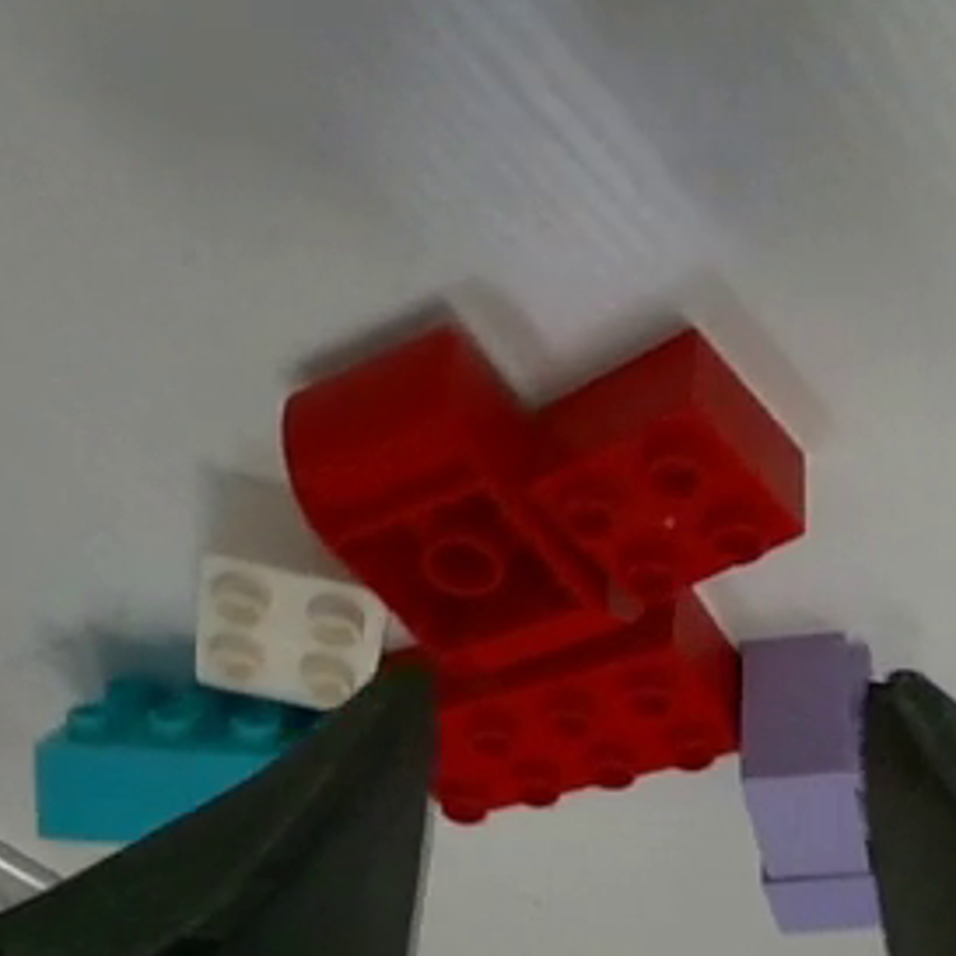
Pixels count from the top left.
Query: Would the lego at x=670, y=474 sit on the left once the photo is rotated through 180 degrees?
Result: yes
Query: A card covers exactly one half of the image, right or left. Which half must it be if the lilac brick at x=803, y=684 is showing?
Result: left
